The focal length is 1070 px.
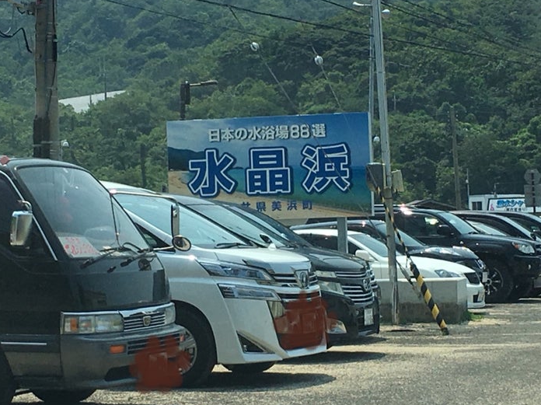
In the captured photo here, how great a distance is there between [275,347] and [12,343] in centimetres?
297

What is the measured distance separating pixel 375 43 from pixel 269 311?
389 inches

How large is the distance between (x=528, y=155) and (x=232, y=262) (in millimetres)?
68969

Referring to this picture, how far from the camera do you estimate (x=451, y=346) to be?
13738 mm

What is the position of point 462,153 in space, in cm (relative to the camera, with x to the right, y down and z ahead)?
(1386, -354, 7718)

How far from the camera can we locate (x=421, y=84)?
69.8 m

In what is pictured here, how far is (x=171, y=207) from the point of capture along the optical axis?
415 inches

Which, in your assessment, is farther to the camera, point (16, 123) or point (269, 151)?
point (16, 123)

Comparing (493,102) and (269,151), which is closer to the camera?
(269,151)

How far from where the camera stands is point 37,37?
601 inches

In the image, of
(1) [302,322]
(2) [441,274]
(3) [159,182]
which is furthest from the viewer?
(3) [159,182]

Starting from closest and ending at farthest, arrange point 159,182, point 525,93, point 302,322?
point 302,322, point 159,182, point 525,93

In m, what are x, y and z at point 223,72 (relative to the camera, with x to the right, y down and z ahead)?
(-2.94, -8.11, 66.69)

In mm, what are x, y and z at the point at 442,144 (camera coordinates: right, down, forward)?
(11549, -3858, 71553)

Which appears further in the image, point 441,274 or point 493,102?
point 493,102

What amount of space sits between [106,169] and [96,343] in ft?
169

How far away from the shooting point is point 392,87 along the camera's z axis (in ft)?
224

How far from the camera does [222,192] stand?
20.8 m

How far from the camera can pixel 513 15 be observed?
7427 cm

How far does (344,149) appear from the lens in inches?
770

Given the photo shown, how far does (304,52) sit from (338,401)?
180 ft

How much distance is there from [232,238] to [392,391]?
2688 millimetres

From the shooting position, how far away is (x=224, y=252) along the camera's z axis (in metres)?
10.4
